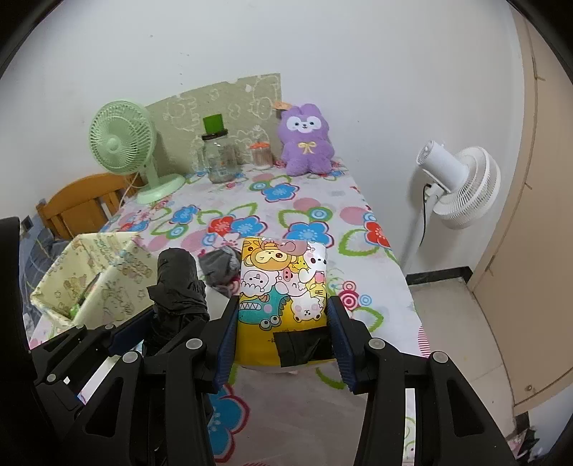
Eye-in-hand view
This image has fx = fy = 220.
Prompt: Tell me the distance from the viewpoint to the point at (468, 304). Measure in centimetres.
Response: The point at (468, 304) is at a depth of 90.2 cm.

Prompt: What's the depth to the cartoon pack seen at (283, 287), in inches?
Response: The distance from the camera to the cartoon pack seen at (283, 287) is 4.5 in.

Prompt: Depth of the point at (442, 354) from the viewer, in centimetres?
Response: The point at (442, 354) appears at a camera distance of 6.2 cm.

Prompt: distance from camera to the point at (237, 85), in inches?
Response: The z-distance from the camera to the point at (237, 85) is 20.2 in.

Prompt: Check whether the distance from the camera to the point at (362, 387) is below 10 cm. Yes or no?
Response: Yes.

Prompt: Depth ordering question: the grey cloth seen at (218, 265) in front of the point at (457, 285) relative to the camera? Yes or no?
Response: Yes.

